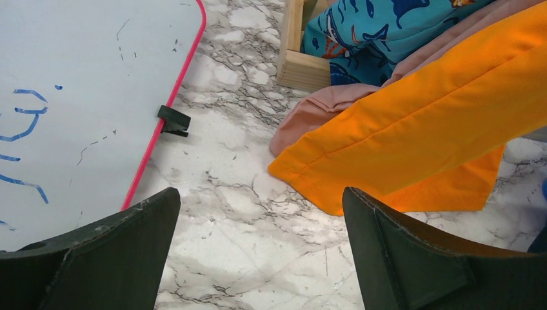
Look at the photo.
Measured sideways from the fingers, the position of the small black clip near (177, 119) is 9.0 cm to the left.
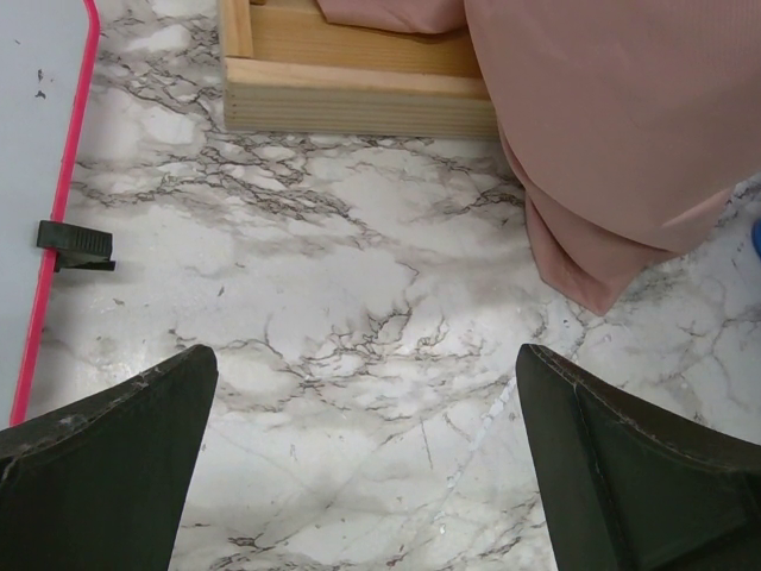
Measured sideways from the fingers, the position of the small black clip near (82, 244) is 14.2 cm to the left.
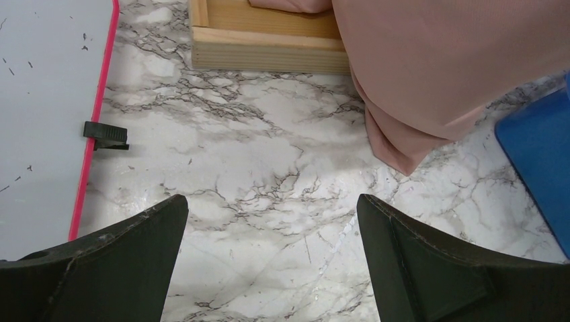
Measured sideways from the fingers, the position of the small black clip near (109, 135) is 14.0 cm to the left.
